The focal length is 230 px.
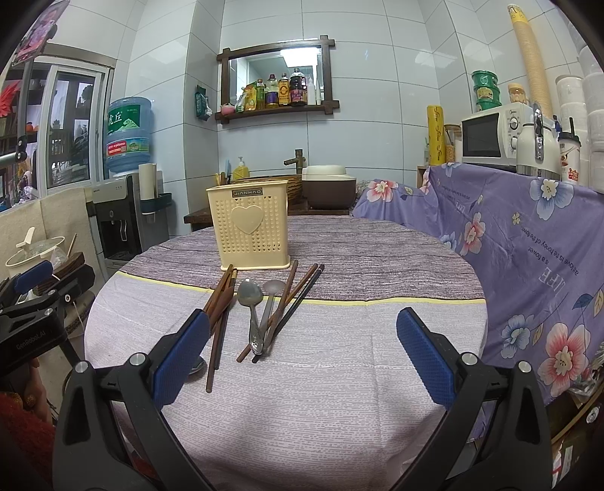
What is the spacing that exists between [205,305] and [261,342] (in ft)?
0.43

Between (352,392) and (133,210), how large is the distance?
1.11 metres

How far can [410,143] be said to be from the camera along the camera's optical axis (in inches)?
49.30

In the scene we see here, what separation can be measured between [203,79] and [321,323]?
1471 millimetres

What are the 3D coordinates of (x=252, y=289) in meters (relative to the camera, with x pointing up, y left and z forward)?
(-0.066, 0.072, 0.325)

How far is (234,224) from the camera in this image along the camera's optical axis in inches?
15.47

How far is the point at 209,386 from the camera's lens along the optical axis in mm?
173

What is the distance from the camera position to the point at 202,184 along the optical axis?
122.2 cm

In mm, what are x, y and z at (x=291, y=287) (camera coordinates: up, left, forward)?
(-68, 16, 355)

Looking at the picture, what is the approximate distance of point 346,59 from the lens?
1111 mm

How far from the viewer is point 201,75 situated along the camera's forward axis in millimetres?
1012

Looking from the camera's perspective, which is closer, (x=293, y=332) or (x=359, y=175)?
(x=293, y=332)

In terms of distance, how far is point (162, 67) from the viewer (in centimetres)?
84.4

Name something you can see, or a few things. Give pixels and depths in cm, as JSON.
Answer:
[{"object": "holder", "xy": [250, 226], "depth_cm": 39.6}]

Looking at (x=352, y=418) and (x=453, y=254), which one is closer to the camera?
(x=352, y=418)

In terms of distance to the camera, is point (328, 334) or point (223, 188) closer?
point (328, 334)

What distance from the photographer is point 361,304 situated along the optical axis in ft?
0.98

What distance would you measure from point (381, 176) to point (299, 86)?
0.74m
